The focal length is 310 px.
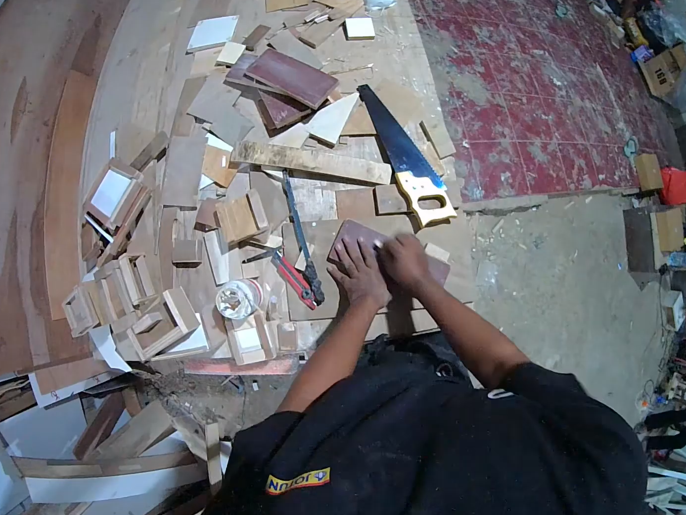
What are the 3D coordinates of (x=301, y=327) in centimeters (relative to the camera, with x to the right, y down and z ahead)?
(-10.1, 16.8, 71.6)

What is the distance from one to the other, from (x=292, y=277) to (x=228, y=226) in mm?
185

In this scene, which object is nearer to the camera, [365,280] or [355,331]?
[355,331]

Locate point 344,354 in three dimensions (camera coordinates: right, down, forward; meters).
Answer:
(0.001, 0.155, 0.474)

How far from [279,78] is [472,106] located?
115.5 centimetres

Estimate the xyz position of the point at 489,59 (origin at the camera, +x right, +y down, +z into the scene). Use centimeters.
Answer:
(83.0, -116.1, 134.1)

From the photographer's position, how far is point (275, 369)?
2.535 feet

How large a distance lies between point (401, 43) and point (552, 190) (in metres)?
1.188

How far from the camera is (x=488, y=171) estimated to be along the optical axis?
1.334 meters

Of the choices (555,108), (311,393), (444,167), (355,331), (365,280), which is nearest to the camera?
(311,393)

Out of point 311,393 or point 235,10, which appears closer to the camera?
point 311,393

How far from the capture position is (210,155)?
697 millimetres

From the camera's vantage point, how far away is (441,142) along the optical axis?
0.722m

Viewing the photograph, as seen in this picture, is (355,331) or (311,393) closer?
(311,393)

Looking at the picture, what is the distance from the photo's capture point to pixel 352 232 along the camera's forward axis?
0.683m

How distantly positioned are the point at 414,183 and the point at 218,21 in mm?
809

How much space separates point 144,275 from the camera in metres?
0.643

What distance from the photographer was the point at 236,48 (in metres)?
0.686

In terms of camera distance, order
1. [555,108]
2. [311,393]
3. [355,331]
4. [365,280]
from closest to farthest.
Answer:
[311,393], [355,331], [365,280], [555,108]

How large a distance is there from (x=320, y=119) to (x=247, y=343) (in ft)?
2.443

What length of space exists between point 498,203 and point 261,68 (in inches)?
48.78

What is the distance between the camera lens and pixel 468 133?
1.343m

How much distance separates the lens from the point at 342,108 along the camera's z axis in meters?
0.700
